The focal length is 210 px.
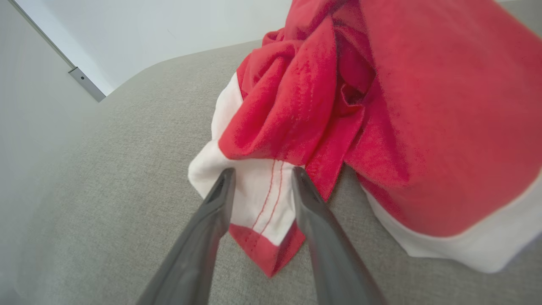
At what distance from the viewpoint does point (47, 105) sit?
0.782 m

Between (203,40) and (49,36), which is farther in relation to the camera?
(49,36)

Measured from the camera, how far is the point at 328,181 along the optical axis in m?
0.112

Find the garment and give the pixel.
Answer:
(380, 106)

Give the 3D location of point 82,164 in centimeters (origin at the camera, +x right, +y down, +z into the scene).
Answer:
(-25.3, -0.3, 26.7)

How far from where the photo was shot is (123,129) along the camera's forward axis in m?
0.274

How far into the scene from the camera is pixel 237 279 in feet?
0.362

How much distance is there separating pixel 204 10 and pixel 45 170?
50.5 cm

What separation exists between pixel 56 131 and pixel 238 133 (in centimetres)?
113.5

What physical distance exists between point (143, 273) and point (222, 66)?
0.254 m

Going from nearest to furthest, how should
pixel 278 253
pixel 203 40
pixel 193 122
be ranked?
pixel 278 253 → pixel 193 122 → pixel 203 40

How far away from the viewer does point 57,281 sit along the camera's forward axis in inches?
6.58

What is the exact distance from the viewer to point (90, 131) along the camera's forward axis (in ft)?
1.076

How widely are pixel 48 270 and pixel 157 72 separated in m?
0.361

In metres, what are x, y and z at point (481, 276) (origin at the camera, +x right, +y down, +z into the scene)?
(0.080, 0.042, 0.075)

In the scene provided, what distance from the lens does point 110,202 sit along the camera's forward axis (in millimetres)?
192

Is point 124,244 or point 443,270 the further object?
point 124,244

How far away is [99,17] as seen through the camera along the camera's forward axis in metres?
0.674
